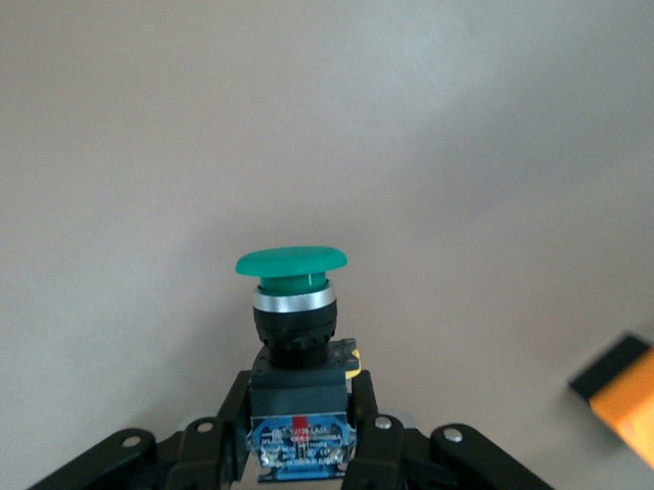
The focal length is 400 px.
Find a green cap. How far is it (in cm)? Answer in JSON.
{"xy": [289, 271], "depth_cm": 13.7}
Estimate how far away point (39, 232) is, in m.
0.320
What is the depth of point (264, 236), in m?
0.323
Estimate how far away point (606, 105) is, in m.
0.306
